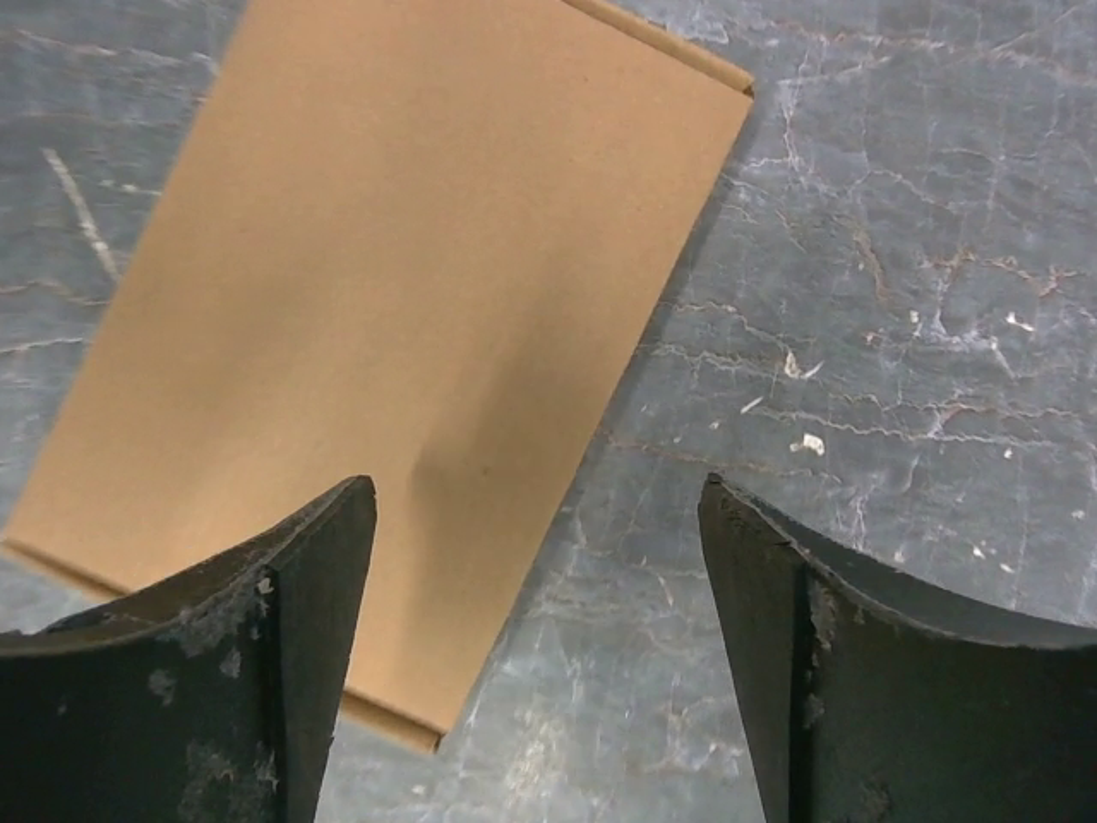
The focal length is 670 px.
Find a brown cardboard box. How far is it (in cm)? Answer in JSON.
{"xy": [429, 210], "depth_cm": 17.5}
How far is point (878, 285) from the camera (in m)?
0.210
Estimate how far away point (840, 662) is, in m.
0.081
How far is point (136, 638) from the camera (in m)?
0.068
